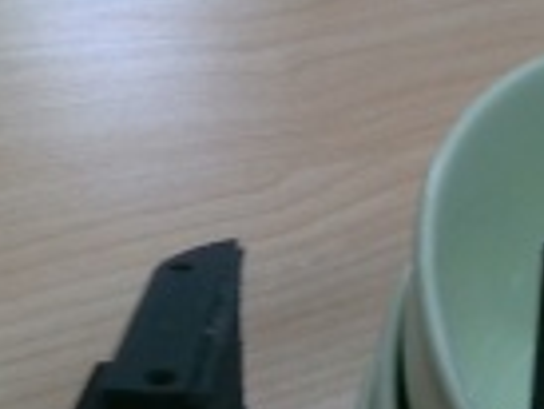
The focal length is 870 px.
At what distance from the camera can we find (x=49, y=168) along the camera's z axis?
261 millimetres

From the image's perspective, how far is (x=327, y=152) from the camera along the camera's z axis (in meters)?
0.28

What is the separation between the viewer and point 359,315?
9.18 inches

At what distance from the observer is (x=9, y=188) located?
25.4 cm

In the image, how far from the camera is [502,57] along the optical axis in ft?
1.07

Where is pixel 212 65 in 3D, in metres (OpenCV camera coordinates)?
(-0.020, -0.047, 0.304)

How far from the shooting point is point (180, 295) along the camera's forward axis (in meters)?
0.09

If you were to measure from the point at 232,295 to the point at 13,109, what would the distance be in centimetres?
20.3

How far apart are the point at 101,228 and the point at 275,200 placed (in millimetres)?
52

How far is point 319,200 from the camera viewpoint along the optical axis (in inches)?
10.33

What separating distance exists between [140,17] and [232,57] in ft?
0.13

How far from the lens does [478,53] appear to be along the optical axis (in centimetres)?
32.5

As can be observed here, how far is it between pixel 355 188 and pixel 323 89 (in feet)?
0.16

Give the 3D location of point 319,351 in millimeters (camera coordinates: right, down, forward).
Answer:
(13, 39, 224)

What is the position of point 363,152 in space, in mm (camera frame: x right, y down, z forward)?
(30, -16, 280)

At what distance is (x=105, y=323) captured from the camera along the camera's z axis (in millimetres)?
224
